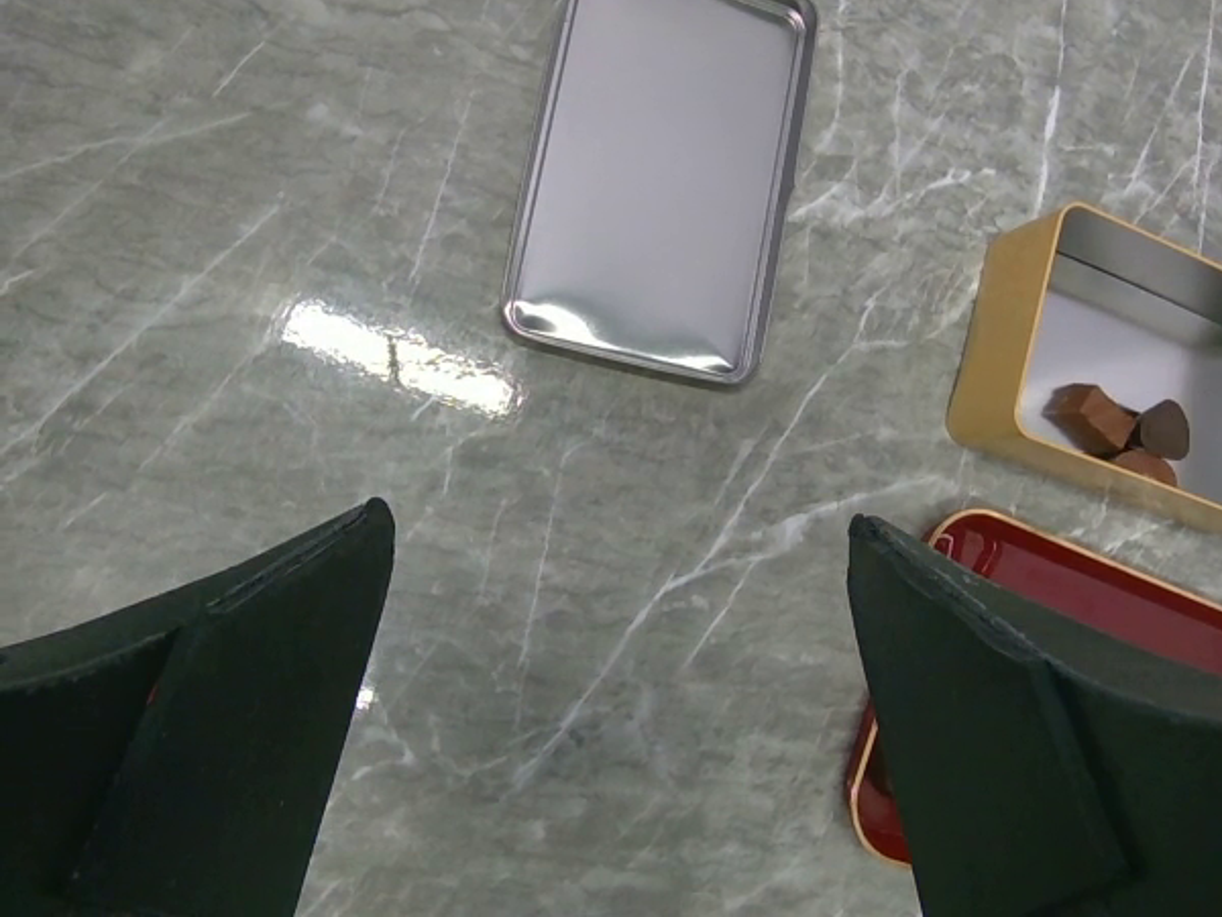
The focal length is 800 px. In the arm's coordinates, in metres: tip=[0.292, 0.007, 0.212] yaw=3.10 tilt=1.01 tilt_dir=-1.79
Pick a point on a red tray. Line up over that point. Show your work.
Red tray: at (1147, 612)
Going straight down, the gripper lands at: (511, 518)
Offset right in the picture ≈ 0.335 m
Offset up in the picture ≈ -0.046 m
Picture right, in the arm's axes = (cos(yaw), sin(yaw)) = (cos(3.10), sin(3.10)) = (-0.999, 0.042)
Picture up, in the arm's axes = (-sin(yaw), cos(yaw)) = (-0.042, -0.999)
Move = offset right * picture right + offset up * picture up = 0.335 * (-0.999, 0.042) + (-0.046) * (-0.042, -0.999) = (-0.333, 0.060) m
New position = tip + move = (0.292, 0.007) + (-0.333, 0.060) = (-0.041, 0.067) m
Distance to move = sqrt((-0.333)^2 + 0.060^2) = 0.338 m
Lined up already (within 0.02 m)? 0.338 >= 0.02, so no
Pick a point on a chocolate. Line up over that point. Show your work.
Chocolate: at (1088, 416)
Going straight down, the gripper lands at: (511, 518)
Offset right in the picture ≈ 0.283 m
Offset up in the picture ≈ 0.055 m
Picture right, in the arm's axes = (cos(yaw), sin(yaw)) = (cos(3.10), sin(3.10)) = (-0.999, 0.042)
Picture up, in the arm's axes = (-sin(yaw), cos(yaw)) = (-0.042, -0.999)
Move = offset right * picture right + offset up * picture up = 0.283 * (-0.999, 0.042) + 0.055 * (-0.042, -0.999) = (-0.285, -0.043) m
New position = tip + move = (0.292, 0.007) + (-0.285, -0.043) = (0.007, -0.036) m
Distance to move = sqrt((-0.285)^2 + (-0.043)^2) = 0.288 m
Lined up already (within 0.02 m)? 0.288 >= 0.02, so no
